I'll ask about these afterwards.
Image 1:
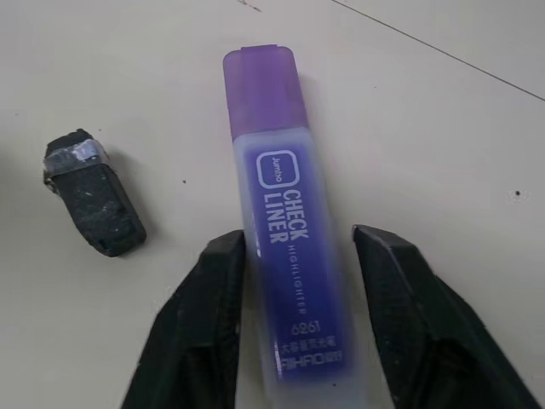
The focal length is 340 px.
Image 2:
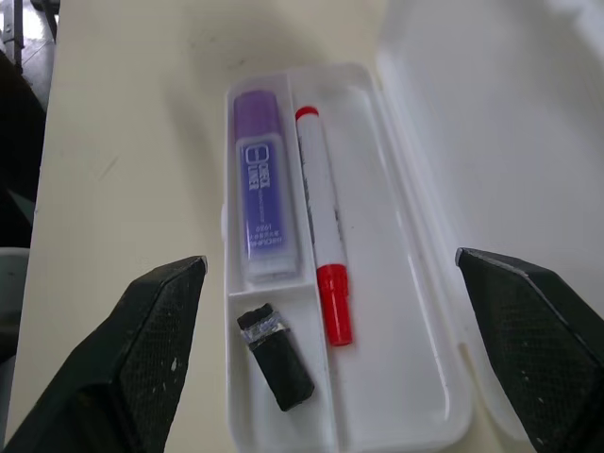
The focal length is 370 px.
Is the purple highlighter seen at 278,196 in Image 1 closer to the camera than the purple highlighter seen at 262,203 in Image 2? Yes
